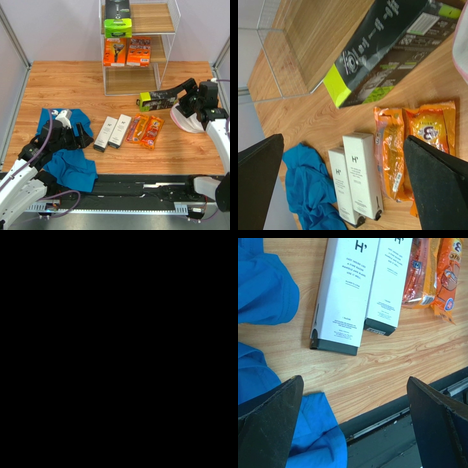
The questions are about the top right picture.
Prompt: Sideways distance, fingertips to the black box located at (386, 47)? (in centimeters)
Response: right: 4.6 cm

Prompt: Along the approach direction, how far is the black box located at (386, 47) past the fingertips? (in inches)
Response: 4.4 in

